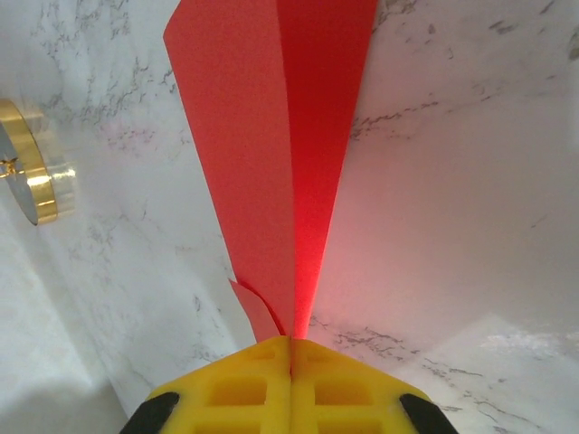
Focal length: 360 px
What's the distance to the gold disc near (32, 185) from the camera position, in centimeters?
It's about 38.9 centimeters away.
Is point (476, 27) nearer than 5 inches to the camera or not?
Yes
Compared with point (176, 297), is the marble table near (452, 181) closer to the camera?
Yes
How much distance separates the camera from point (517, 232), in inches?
It's 3.4 inches away.
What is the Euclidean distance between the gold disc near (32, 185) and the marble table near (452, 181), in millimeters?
My estimate is 441 millimeters.
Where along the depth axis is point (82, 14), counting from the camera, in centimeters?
20.6 centimeters from the camera.
